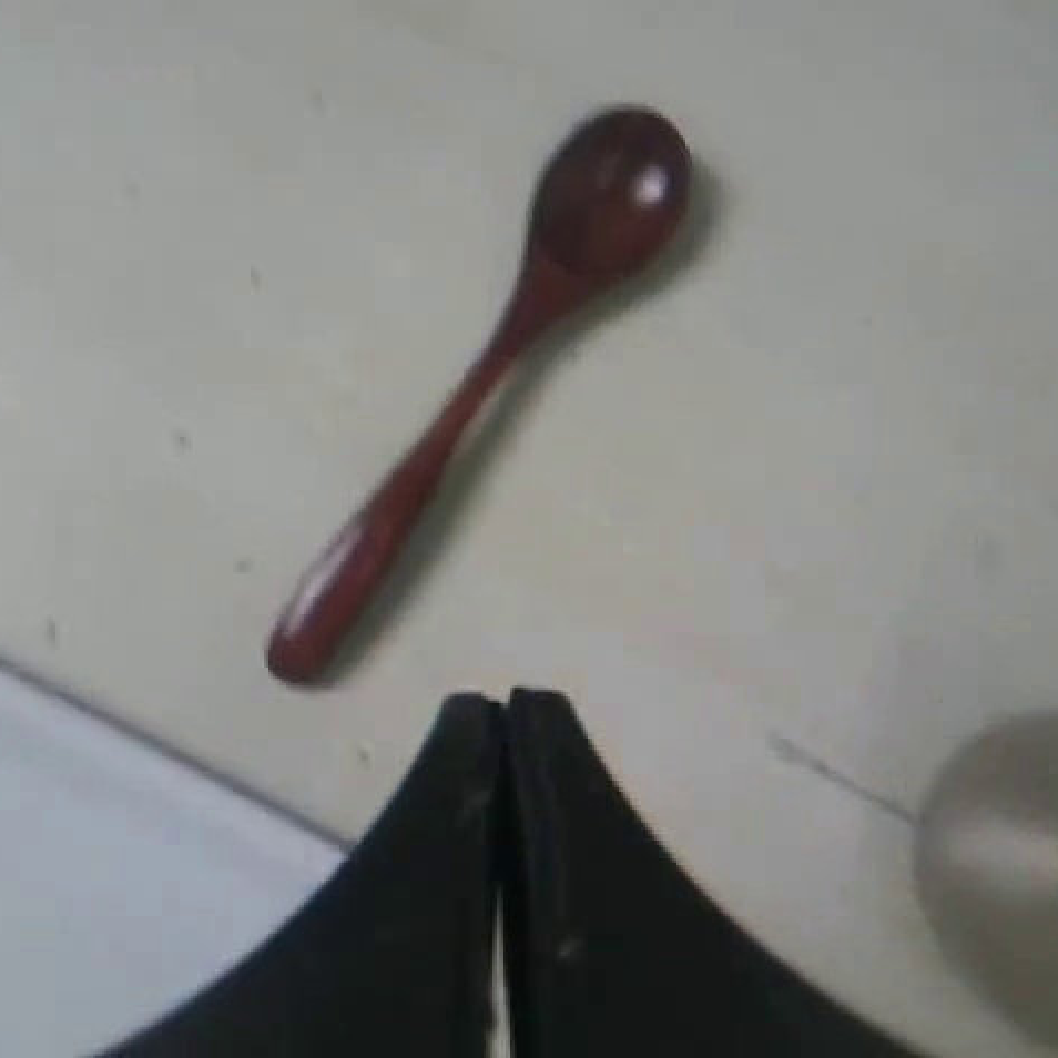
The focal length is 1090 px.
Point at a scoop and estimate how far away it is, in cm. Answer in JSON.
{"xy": [473, 404], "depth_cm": 29.0}
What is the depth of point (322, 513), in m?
0.283
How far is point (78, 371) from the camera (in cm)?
28.3
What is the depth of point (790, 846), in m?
0.279
